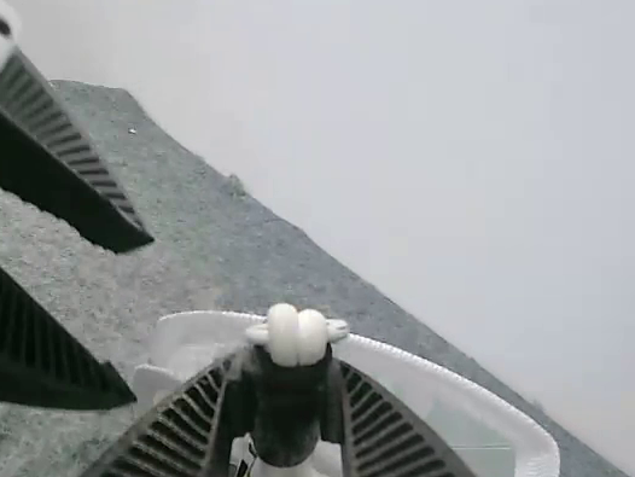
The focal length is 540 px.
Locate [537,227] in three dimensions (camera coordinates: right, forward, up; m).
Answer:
(0.188, 0.465, 0.009)

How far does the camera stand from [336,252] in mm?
593

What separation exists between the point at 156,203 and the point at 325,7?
0.251 metres

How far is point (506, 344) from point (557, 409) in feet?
0.234

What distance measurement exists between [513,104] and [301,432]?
0.403 metres

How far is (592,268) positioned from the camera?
44.5 cm

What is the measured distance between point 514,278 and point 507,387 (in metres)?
0.108

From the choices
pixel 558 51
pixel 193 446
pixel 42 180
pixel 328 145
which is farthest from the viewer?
pixel 328 145

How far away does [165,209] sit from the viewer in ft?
1.765

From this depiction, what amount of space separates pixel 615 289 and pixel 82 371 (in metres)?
0.425

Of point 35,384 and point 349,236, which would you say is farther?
point 349,236

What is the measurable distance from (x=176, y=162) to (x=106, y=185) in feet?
1.600

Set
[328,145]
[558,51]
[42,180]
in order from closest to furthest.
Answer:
[42,180], [558,51], [328,145]

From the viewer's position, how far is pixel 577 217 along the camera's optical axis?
1.454 feet

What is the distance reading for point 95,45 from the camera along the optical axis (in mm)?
727

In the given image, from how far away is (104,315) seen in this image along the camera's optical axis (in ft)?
1.293

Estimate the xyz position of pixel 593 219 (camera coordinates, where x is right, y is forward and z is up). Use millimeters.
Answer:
(221, 436, 15)

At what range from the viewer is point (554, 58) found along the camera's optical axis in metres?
0.431

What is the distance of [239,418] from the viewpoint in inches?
4.63

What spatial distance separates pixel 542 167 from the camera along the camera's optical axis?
45.2 cm

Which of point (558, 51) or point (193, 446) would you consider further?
point (558, 51)

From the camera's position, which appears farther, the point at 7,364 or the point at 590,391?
the point at 590,391

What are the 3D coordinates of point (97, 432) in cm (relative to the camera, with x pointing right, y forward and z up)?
(-12.5, 30.8, -11.1)
